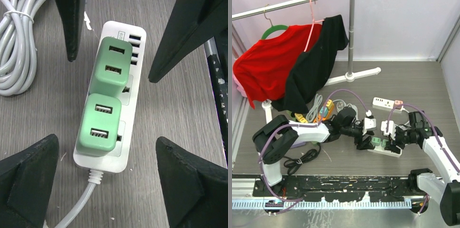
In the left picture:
Input: What is the Euclidean distance from the gripper fingertips to the strip at 108,161? Use a full sentence.
Output: Measured from the fingertips, the strip at 108,161 is 3.7 centimetres away.
